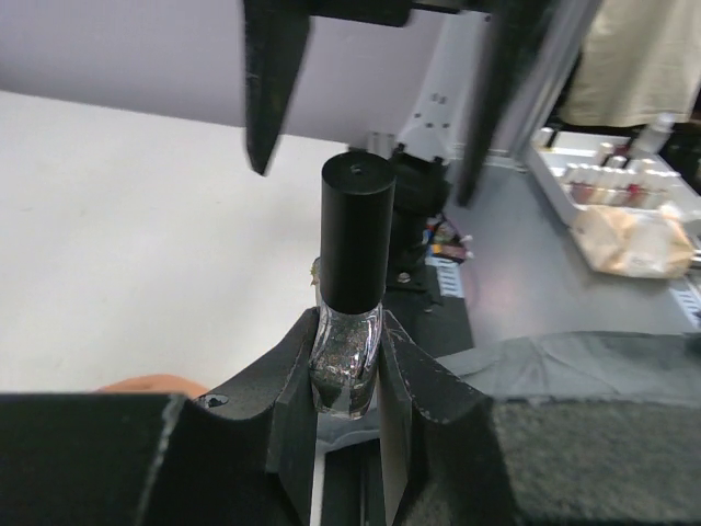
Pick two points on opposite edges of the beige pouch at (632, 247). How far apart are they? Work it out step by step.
Actual size ≈ 9.6 cm
Edge pixels: (629, 275), (636, 211)
Size in pixels = √((636 − 629)² + (275 − 211)²) = 64 px
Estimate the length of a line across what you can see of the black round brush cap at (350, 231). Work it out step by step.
Actual size ≈ 1.4 cm
Edge pixels: (321, 231), (389, 233)
Size in pixels = √((389 − 321)² + (233 − 231)²) = 68 px
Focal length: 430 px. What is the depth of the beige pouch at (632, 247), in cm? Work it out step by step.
Distance = focal length × actual size ÷ size in pixels = 430 × 9.6 ÷ 64 = 64.5 cm
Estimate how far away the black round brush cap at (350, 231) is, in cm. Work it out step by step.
Distance = focal length × actual size ÷ size in pixels = 430 × 1.4 ÷ 68 = 8.9 cm
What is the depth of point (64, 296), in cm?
47.2
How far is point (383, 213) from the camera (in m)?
0.086
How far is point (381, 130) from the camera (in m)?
0.831
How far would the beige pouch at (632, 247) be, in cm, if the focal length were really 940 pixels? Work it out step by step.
Distance = focal length × actual size ÷ size in pixels = 940 × 9.6 ÷ 64 = 141.0 cm
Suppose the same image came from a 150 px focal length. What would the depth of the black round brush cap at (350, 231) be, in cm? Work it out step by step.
Distance = focal length × actual size ÷ size in pixels = 150 × 1.4 ÷ 68 = 3.1 cm
